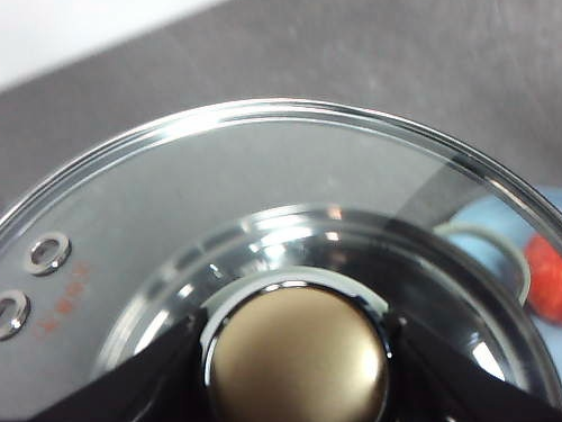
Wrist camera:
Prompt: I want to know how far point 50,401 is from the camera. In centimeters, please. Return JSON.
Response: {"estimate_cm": 16.5}

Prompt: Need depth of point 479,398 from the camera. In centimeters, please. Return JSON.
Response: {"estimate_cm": 8.3}

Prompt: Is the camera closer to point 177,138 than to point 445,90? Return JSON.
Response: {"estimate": true}

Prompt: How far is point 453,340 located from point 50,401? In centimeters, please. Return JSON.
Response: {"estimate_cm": 13.5}

